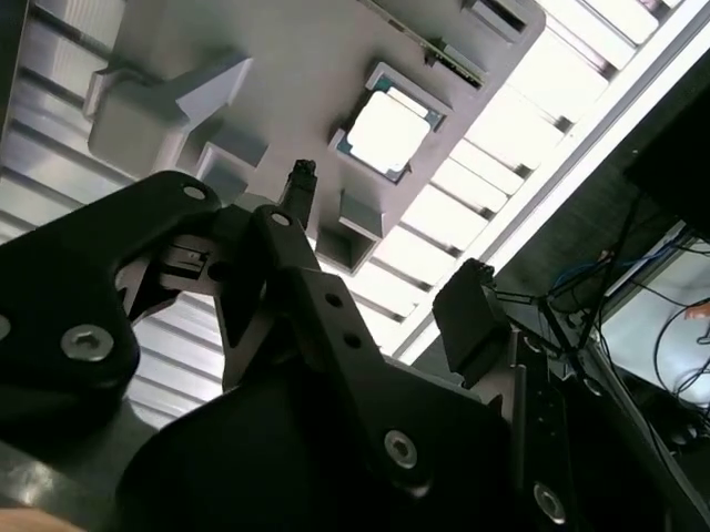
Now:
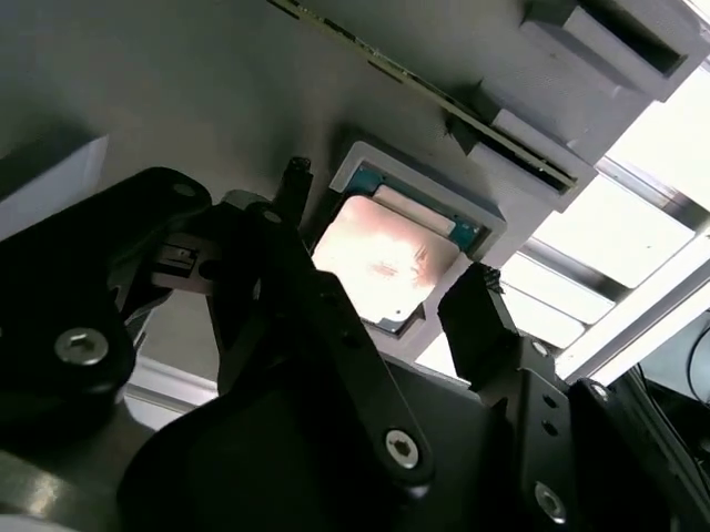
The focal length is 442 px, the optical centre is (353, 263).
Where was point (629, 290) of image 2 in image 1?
[532, 172]
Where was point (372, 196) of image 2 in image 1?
[386, 92]
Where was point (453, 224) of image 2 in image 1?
[427, 111]
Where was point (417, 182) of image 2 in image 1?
[409, 86]
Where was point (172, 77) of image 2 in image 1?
[291, 26]
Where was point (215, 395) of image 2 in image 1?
hidden
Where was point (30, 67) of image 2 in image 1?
[222, 18]
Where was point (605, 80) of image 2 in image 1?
[503, 38]
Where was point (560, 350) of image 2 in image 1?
[495, 214]
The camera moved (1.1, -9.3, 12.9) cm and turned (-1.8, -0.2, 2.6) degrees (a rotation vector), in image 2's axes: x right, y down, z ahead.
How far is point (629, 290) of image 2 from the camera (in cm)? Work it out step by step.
In image 1: (532, 172)
Lens distortion: small
Without the rotation = (532, 172) rotated by (1.8, 0.2, -2.6) degrees = (530, 149)
Shift in y = 149 − 290 = -141 px
Pixels from centre = 149 − 263 = -114 px
Depth = (focal length × move down − pixels from centre × move ahead) ÷ shift = (442 × (-9.3) − (-114) × 12.9) ÷ (-141) = (-4110.6 − (-1470.6)) ÷ (-141) = -2640 ÷ (-141) = 18.7 cm
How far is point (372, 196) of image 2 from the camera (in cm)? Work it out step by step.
In image 1: (386, 92)
Lens distortion: small
Without the rotation = (386, 92) rotated by (1.8, 0.2, -2.6) degrees = (380, 74)
Shift in y = 74 − 196 = -122 px
Pixels from centre = 74 − 263 = -189 px
Depth = (focal length × move down − pixels from centre × move ahead) ÷ shift = (442 × (-9.3) − (-189) × 12.9) ÷ (-122) = (-4110.6 − (-2438.1)) ÷ (-122) = -1672.5 ÷ (-122) = 13.7 cm
